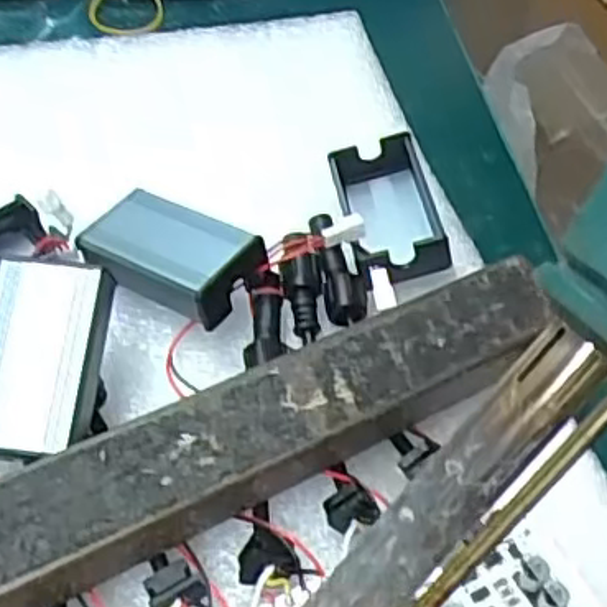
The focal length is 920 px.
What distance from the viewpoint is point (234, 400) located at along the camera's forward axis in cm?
23.4

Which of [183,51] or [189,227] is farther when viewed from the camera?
[183,51]

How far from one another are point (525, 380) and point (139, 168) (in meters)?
0.275

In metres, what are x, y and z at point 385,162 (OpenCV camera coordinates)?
(0.028, -0.049, 0.313)

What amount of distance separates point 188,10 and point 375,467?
0.250 metres

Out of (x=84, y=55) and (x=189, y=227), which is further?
(x=84, y=55)

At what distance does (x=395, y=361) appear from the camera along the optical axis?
0.810ft

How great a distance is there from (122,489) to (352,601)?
0.251ft

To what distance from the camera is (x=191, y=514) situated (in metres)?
0.216

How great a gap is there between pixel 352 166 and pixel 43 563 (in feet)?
0.553

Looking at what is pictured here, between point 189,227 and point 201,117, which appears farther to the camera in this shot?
point 201,117

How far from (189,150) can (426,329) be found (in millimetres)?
175

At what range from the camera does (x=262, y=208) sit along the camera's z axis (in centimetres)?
41.4

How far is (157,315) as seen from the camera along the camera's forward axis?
10.88 inches

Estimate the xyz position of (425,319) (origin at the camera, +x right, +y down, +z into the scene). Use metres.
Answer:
(0.034, 0.005, 0.258)

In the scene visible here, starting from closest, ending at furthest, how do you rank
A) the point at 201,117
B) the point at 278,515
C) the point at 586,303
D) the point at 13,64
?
the point at 586,303
the point at 278,515
the point at 13,64
the point at 201,117

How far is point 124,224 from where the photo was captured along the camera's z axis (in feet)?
0.907

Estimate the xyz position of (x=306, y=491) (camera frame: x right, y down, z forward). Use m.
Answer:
(0.001, 0.048, 0.239)

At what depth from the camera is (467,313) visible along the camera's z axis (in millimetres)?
260

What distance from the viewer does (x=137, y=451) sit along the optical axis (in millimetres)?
222

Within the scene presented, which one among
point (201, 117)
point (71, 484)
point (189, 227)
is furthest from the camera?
point (201, 117)

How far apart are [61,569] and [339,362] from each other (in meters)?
0.086

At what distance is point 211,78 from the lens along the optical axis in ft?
1.201
